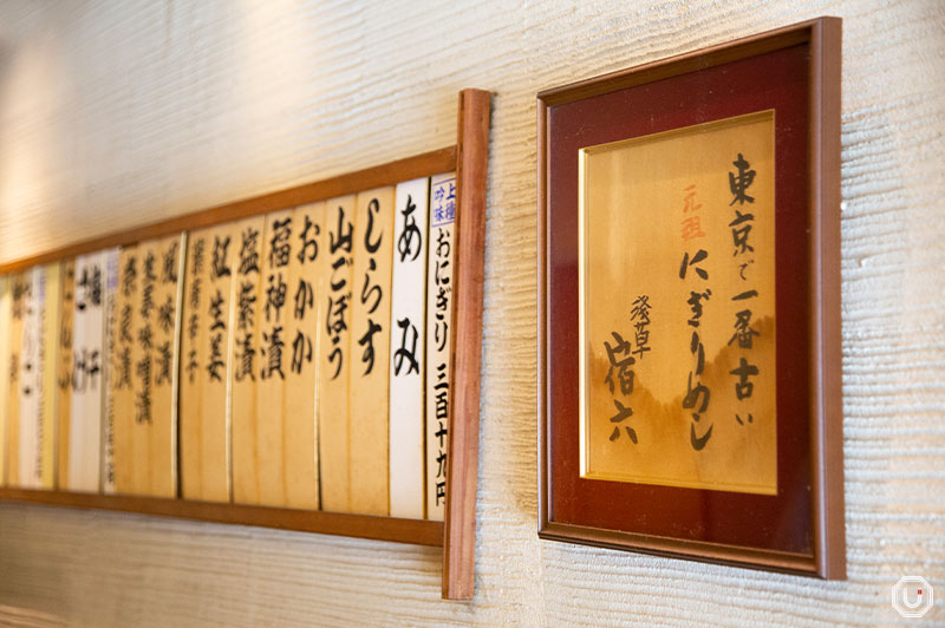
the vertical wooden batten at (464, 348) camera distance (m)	1.336
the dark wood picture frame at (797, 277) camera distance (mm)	1078
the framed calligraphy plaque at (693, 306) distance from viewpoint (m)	1.151
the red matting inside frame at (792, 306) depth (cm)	108.1
